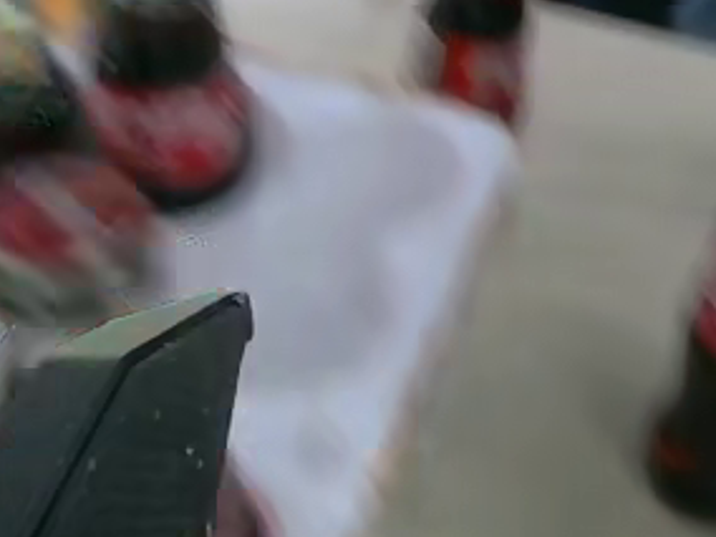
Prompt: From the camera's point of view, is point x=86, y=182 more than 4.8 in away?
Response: Yes.

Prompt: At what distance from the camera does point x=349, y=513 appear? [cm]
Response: 22.4 cm.

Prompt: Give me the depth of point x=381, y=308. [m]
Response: 0.281 m.

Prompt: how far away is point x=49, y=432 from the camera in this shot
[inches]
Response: 2.8 in.

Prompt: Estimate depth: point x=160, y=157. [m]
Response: 0.334 m.

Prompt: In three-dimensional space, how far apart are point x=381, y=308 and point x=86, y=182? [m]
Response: 0.086 m.

